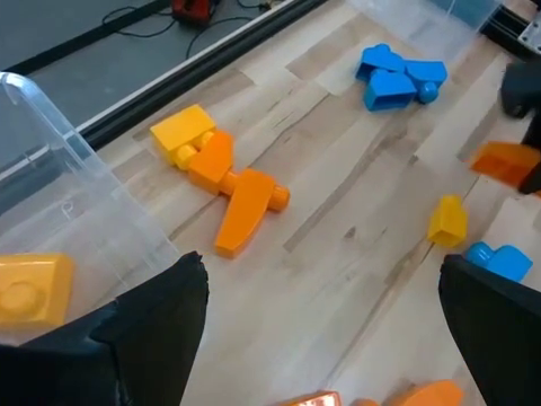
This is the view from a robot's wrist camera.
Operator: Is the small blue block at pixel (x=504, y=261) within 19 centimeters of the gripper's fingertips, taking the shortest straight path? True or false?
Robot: False
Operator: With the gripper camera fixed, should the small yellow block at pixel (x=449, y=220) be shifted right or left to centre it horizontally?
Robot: Left
